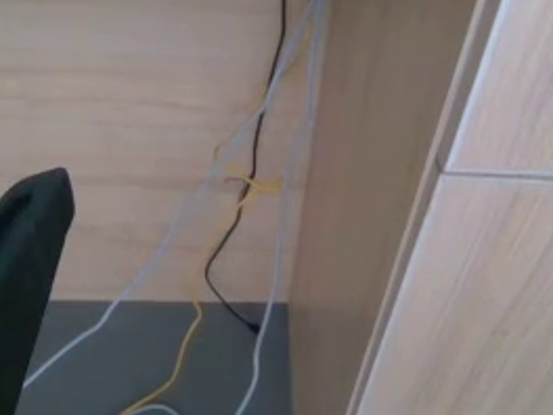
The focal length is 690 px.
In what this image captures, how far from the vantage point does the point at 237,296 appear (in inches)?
52.59

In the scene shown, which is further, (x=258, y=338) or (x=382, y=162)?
(x=258, y=338)

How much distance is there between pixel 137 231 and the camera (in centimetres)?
120.8

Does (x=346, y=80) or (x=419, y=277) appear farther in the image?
(x=346, y=80)

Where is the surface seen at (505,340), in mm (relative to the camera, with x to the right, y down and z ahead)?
(190, 111, 583)

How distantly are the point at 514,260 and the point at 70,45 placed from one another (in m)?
0.670

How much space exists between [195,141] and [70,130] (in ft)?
0.603

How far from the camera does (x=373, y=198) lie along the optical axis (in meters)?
0.604

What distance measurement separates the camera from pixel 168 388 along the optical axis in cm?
122.9

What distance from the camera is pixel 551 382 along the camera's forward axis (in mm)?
637

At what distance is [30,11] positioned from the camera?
2.974ft

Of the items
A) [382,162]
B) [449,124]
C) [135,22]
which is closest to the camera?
[449,124]

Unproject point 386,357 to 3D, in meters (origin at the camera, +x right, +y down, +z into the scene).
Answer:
(0.093, 0.128, 0.599)

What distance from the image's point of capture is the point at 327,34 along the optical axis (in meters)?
0.873

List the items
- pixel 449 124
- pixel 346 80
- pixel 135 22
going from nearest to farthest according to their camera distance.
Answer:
pixel 449 124 → pixel 346 80 → pixel 135 22

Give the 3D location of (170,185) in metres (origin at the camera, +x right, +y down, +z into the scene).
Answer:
(-0.167, -0.034, 1.127)

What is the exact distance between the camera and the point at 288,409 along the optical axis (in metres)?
1.213

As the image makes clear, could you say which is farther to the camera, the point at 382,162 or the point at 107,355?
the point at 107,355

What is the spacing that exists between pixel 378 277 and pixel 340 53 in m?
0.309

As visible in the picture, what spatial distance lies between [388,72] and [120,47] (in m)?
0.494

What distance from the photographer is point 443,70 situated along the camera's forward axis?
16.46 inches

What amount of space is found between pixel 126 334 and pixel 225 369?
19.4 centimetres

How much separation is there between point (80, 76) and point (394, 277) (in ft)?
2.021
